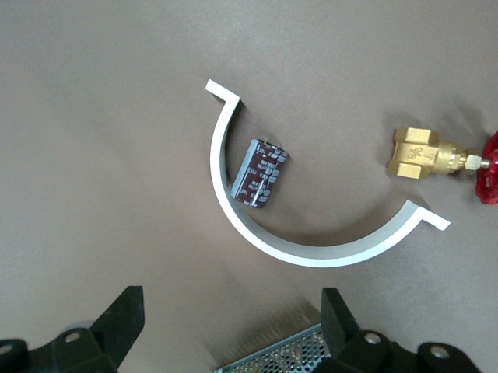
**What is the two-direction offset between the gripper axis and the electrolytic capacitor? Use a full sentence.**
Aiming the tool tip at the electrolytic capacitor without moving forward requires 0.8 inches to the right and 3.1 inches up.

**What move in the plane at right angles to the fingers makes the tool tip face the brass valve head-on? Use a full sentence.**
The planar move that aligns the end effector with the brass valve is 4.9 inches to the right and 3.2 inches up.

**How far is the white curved plastic bracket laterally from where the fingertips are? Use a full sentence.**
The arm's lateral step to align the jaws with the white curved plastic bracket is 3.4 inches to the right.

**Need the vertical delta between the gripper's pointing axis and the white curved plastic bracket in end-effector coordinates. Use a full sentence.**
In the eye-in-hand camera, the up/down gap between the gripper's aim and the white curved plastic bracket is 0.4 inches up.

